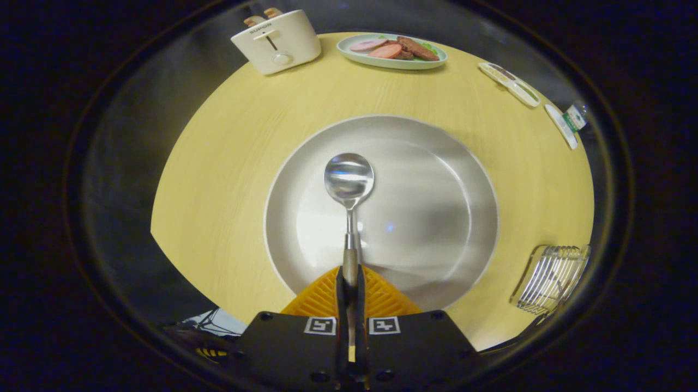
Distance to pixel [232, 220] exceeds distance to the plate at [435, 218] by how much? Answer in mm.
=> 30 mm
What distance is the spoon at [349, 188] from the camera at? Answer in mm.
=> 155 mm
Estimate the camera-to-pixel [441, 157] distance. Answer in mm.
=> 156 mm
